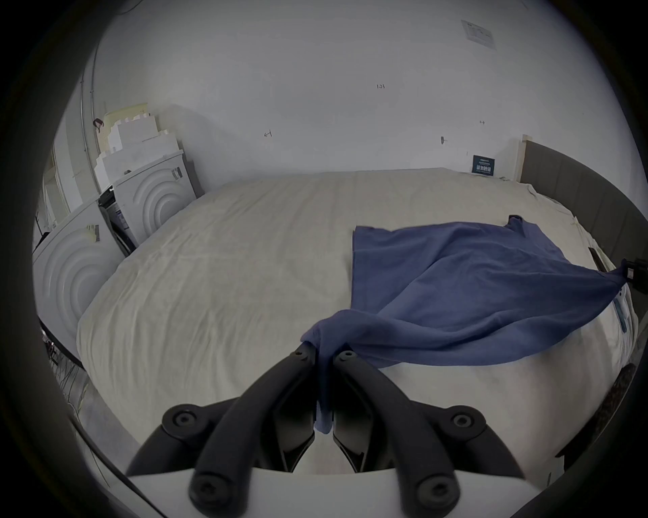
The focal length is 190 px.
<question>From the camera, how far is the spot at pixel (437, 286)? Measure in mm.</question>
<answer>approx. 260 mm</answer>
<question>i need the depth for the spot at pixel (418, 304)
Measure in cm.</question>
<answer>approx. 24.1 cm</answer>
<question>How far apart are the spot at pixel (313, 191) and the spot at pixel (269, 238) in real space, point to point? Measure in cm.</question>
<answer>approx. 32.6 cm</answer>
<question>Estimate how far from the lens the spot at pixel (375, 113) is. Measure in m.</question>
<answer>approx. 0.777 m</answer>
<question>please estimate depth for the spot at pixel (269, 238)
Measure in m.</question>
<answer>approx. 0.447 m</answer>
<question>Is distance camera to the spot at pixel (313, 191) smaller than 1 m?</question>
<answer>yes</answer>
